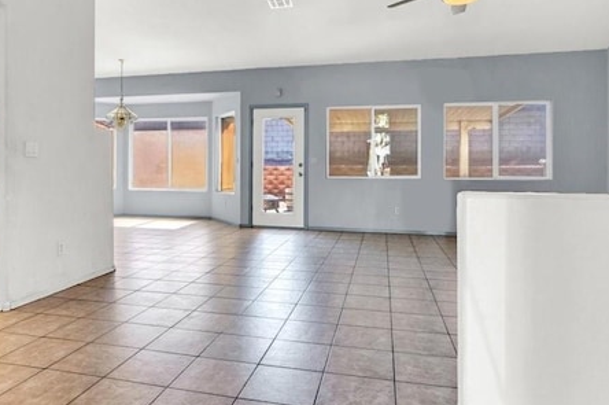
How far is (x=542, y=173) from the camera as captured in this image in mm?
7350

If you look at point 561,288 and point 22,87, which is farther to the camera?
point 22,87

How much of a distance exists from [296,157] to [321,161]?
44 cm

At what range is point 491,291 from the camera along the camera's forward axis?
5.28 feet

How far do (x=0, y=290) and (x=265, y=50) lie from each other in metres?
5.00

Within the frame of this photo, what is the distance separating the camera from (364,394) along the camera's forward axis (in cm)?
210

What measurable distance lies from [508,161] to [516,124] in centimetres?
59

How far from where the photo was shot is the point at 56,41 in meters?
3.41

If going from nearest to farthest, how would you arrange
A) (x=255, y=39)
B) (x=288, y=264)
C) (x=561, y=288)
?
(x=561, y=288) < (x=288, y=264) < (x=255, y=39)

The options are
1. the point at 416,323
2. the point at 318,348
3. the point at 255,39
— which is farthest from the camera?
the point at 255,39

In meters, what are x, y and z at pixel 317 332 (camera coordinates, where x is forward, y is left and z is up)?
(2.87, -0.07, -0.79)

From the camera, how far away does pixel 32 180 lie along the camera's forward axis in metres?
3.21

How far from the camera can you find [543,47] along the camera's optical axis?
22.4ft

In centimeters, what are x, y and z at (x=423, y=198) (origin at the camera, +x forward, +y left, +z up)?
(752, -189, 8)

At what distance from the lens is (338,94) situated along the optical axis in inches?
300

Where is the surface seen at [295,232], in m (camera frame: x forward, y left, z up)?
(7.46, 0.16, -0.48)

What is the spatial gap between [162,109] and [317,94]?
3.72 meters

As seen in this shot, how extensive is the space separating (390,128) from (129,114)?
14.4ft

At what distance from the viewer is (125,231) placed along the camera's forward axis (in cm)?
731

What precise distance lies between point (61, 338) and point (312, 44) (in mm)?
5234

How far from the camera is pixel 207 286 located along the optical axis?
154 inches

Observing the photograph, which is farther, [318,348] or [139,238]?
[139,238]
